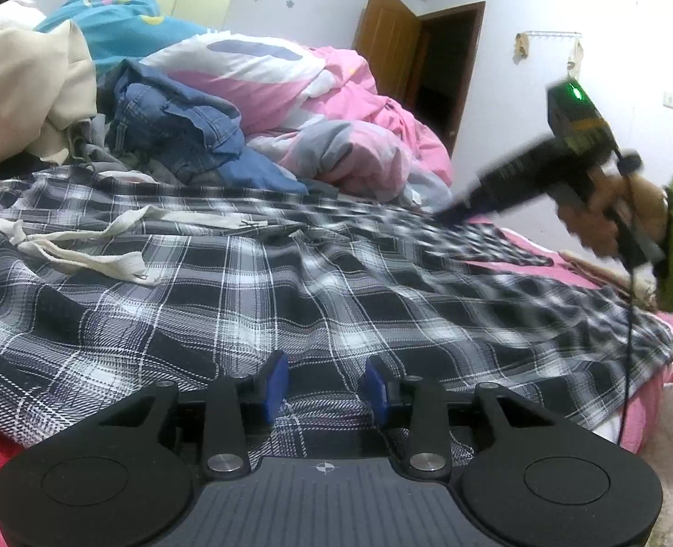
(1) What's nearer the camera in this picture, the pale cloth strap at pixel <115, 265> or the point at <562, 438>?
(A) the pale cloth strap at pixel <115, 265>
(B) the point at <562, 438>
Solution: (B)
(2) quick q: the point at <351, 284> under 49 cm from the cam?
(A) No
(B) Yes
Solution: (B)
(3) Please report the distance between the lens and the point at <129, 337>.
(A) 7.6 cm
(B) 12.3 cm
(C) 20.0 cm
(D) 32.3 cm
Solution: (B)
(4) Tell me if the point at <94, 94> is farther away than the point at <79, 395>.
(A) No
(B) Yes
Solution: (B)
